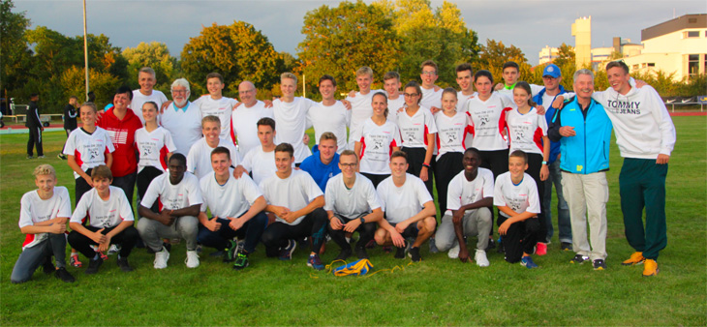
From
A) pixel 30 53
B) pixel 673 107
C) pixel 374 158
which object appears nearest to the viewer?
pixel 374 158

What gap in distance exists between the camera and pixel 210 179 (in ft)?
19.1

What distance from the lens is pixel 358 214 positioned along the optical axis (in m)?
5.86

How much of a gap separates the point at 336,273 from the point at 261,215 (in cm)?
118

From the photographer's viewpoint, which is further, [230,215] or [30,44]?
[30,44]

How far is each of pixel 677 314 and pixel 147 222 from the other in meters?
5.08

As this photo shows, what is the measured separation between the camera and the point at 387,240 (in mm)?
5715

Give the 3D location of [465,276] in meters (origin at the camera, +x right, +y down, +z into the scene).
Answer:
(1.13, 1.14, 5.07)

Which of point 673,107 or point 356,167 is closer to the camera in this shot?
point 356,167

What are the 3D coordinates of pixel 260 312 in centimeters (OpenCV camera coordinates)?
(-78, 125, 418)

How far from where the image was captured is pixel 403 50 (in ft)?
167

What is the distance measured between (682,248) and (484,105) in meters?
2.82

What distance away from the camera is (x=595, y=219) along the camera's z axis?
534 centimetres

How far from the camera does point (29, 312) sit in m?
4.28

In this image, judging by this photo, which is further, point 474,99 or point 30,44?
point 30,44

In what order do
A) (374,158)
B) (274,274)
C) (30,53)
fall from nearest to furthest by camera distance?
1. (274,274)
2. (374,158)
3. (30,53)

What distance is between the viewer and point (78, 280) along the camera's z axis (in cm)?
512

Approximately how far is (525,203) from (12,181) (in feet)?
37.5

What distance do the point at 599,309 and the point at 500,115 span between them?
8.90 feet

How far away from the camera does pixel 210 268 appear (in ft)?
18.1

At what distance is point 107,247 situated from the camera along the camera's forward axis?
5.18 m

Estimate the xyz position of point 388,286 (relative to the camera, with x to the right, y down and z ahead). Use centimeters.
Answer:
(34, 118, 478)

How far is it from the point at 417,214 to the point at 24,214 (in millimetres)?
4060
